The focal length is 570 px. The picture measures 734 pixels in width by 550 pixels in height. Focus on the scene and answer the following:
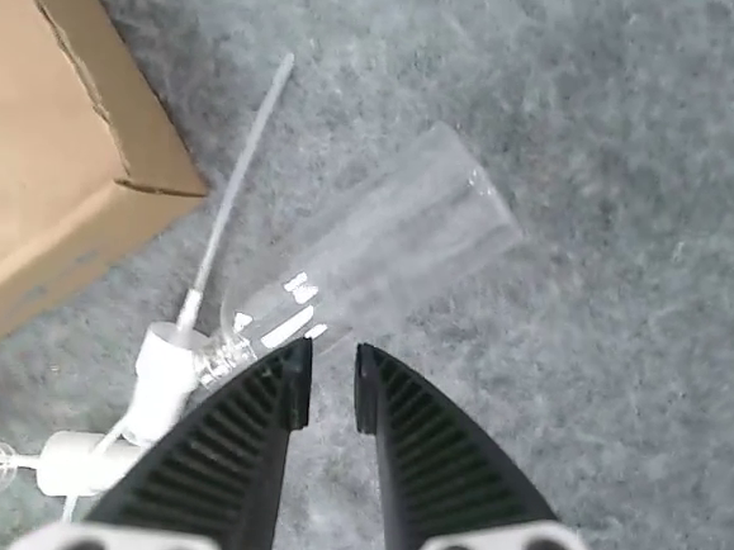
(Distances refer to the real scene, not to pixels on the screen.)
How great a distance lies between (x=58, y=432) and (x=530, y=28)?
0.763 feet

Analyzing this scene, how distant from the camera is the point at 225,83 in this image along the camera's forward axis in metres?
0.21

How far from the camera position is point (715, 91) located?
0.597 feet

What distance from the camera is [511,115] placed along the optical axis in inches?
7.70

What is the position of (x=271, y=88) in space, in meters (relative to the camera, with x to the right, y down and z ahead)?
(-0.035, -0.069, 0.210)

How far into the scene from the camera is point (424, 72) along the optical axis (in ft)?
0.65

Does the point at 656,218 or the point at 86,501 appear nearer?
the point at 656,218

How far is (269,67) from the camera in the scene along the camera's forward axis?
209mm

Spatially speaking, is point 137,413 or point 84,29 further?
point 137,413

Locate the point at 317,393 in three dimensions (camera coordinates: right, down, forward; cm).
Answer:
(-1.9, 4.4, 21.5)

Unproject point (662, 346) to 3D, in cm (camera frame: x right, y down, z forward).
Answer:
(10.0, 2.4, 19.2)

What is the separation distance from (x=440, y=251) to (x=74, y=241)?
0.389ft

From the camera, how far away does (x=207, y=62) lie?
0.699ft

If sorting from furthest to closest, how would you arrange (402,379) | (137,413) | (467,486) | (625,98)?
(137,413)
(625,98)
(402,379)
(467,486)

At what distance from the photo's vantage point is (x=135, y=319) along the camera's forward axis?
22.5cm

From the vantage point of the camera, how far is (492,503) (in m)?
0.09

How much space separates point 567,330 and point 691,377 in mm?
43

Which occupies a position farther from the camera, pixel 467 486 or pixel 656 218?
pixel 656 218

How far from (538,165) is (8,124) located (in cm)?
20.4

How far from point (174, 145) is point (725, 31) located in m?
0.19

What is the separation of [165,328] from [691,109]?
0.20 metres

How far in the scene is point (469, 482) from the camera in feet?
0.30

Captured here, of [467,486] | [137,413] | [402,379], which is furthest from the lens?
[137,413]
